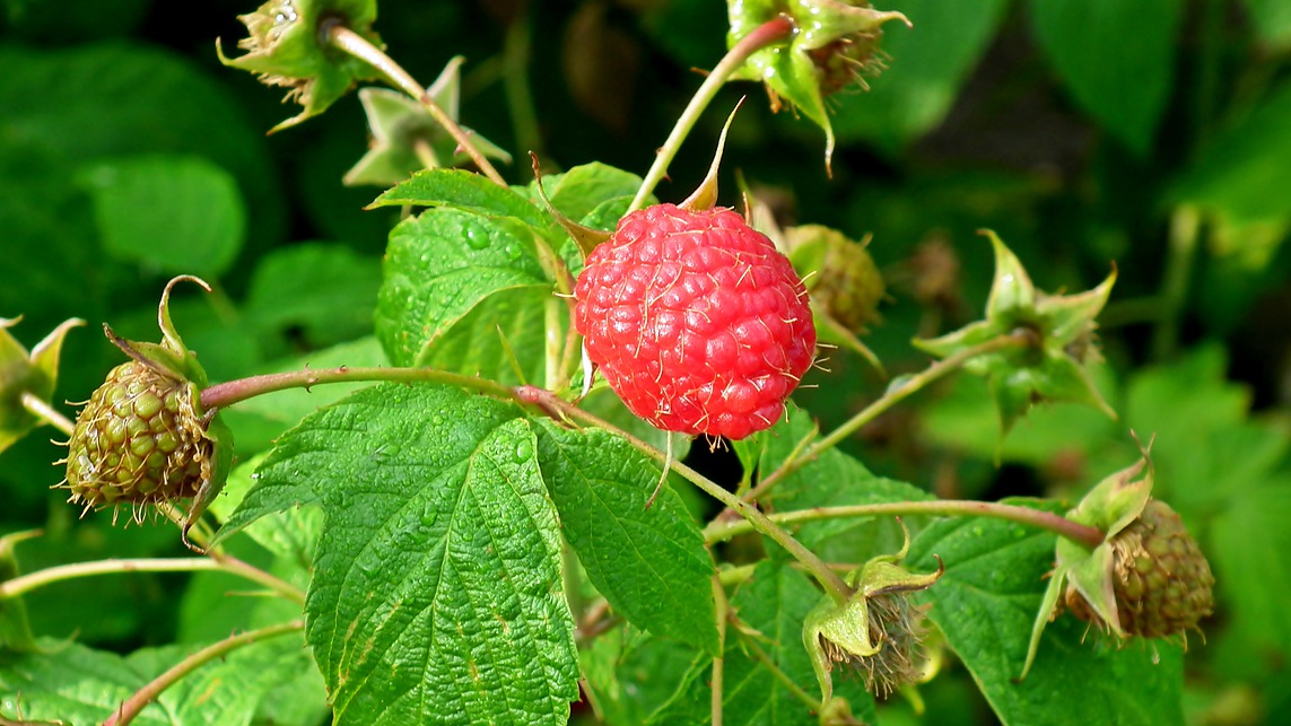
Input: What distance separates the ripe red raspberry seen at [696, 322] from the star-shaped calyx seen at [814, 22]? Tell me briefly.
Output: About 3.1 cm.
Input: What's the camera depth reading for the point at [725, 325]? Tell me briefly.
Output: Its depth is about 14.6 cm.
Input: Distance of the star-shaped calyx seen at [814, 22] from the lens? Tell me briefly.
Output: About 16.3 cm from the camera.
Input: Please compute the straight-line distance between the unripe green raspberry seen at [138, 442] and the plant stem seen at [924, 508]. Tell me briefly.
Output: About 6.5 cm apart.
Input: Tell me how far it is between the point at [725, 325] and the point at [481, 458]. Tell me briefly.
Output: It comes to 2.1 cm.
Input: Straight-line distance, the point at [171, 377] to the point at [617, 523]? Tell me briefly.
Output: 3.6 cm
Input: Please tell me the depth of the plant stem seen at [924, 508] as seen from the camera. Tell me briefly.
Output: 16.3 cm from the camera.
